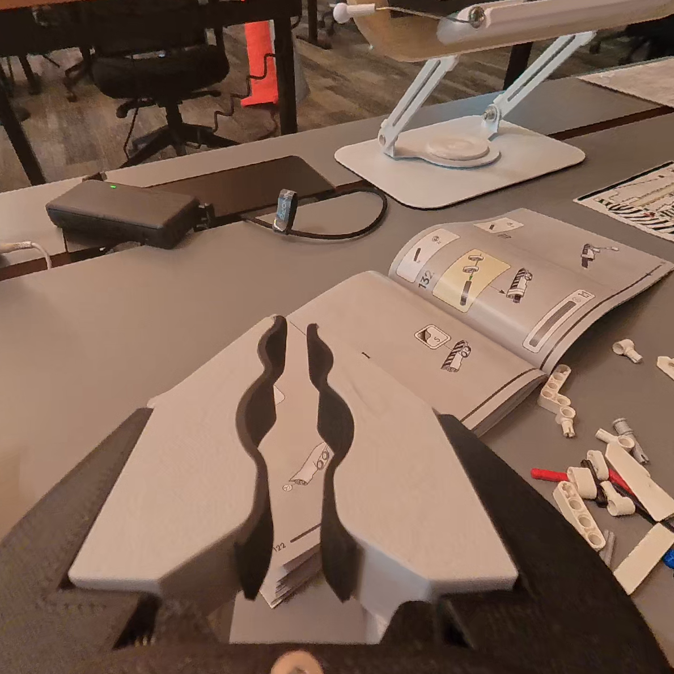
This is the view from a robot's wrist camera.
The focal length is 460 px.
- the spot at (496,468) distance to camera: 8 cm
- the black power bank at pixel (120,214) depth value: 38 cm
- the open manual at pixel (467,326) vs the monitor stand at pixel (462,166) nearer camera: the open manual
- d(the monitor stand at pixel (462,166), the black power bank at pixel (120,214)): 33 cm
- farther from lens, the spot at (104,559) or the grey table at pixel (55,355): the grey table at pixel (55,355)
